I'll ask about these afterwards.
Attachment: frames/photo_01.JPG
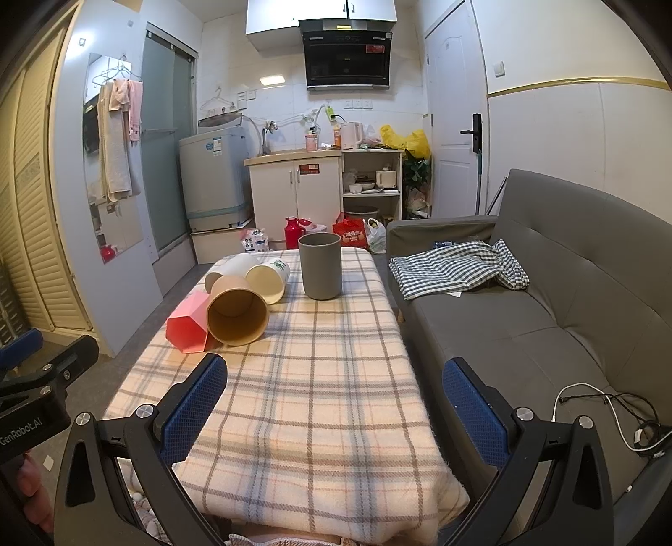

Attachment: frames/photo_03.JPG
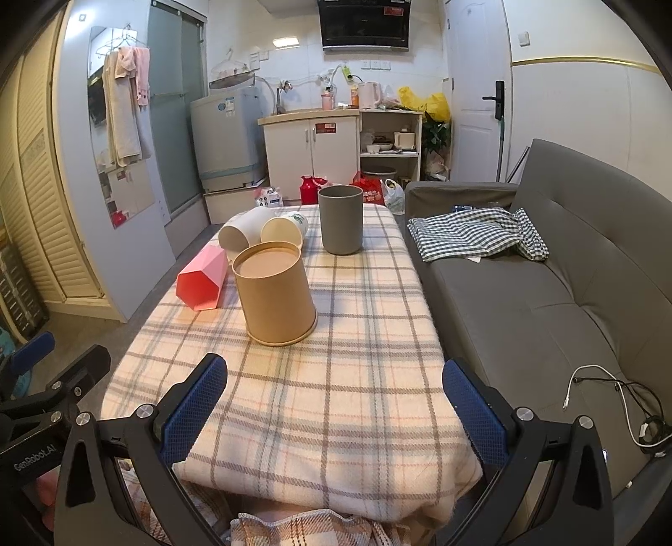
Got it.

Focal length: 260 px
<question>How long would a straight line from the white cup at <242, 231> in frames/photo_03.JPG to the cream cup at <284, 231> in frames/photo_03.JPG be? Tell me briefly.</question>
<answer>Best guess: 0.069 metres.</answer>
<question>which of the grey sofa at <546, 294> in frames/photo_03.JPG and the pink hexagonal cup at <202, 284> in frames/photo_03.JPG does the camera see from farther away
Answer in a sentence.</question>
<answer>The grey sofa, it's more distant.</answer>
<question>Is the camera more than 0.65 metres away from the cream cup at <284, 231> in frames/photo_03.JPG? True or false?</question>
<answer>False</answer>
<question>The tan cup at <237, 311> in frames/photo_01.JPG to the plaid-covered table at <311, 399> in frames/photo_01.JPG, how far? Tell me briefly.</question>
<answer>Just about 0.198 metres.</answer>
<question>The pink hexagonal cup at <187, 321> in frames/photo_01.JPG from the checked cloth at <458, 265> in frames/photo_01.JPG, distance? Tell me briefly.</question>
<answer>Around 0.894 metres, point to point.</answer>
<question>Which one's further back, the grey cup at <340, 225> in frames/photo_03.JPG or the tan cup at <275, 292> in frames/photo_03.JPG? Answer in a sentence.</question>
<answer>The farther one is the grey cup.</answer>
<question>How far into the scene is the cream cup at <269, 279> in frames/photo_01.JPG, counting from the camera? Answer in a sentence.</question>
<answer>The camera is 0.434 metres from the cream cup at <269, 279> in frames/photo_01.JPG.</answer>
